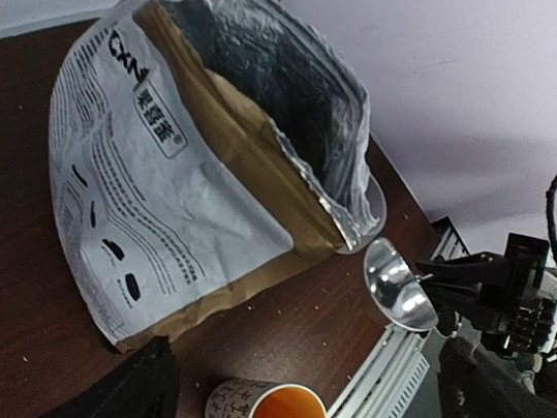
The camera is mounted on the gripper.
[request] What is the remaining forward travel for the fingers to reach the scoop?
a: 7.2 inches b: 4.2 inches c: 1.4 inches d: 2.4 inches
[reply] b
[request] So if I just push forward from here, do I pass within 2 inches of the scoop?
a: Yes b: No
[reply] b
